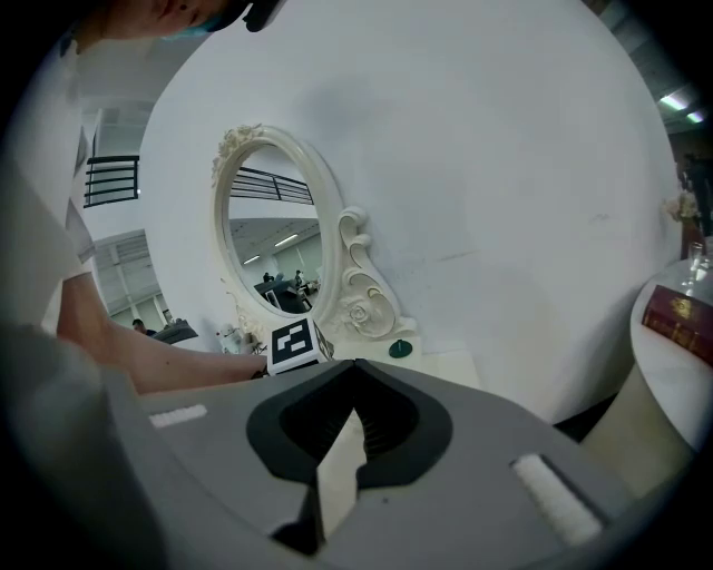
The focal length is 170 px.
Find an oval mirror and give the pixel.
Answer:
(273, 241)

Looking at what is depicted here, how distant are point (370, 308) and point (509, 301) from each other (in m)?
0.343

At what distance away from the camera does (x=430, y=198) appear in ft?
1.038

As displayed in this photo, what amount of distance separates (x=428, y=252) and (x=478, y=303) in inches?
6.96

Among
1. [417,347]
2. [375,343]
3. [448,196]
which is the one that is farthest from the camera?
[375,343]

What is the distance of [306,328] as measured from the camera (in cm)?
19.8

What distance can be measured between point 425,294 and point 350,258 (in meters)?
0.198

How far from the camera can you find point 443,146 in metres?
0.268

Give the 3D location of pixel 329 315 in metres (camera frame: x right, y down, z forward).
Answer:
(-0.073, 0.099, 0.451)

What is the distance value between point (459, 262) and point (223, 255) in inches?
30.59

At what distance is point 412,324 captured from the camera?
15.54 inches

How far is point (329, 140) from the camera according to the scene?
0.327m

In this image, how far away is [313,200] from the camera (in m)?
0.365

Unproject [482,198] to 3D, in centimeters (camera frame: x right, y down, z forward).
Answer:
(26.4, -16.8, 28.1)

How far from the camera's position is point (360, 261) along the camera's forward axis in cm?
37.8

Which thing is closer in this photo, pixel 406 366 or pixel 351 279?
pixel 406 366

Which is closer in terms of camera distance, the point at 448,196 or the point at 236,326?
the point at 448,196

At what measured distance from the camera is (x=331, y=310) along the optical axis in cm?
44.1
